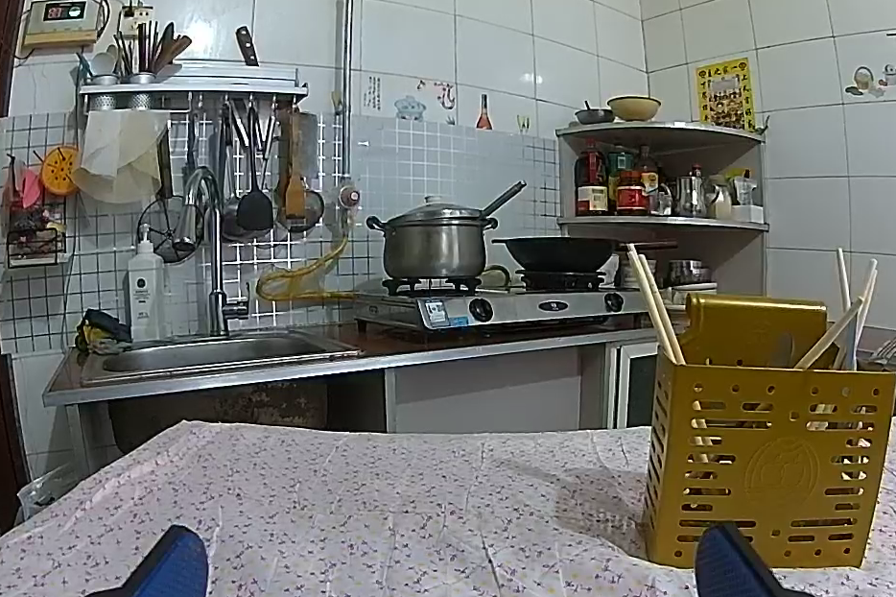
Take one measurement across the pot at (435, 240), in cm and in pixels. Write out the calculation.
True span ≈ 17.9 cm
Opposite edges: (445, 202), (458, 278)
Span in pixels = sqrt((458 - 445)^2 + (278 - 202)^2) = 77 px
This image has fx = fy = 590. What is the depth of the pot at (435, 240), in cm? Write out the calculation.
Distance from the camera = focal length * true span / span in pixels = 590 * 17.9 / 77 = 137.2 cm
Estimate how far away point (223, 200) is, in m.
1.315
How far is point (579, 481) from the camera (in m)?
0.474
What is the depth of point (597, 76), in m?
2.043
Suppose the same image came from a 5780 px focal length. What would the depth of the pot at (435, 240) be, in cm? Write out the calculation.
Distance from the camera = focal length * true span / span in pixels = 5780 * 17.9 / 77 = 1343.7 cm
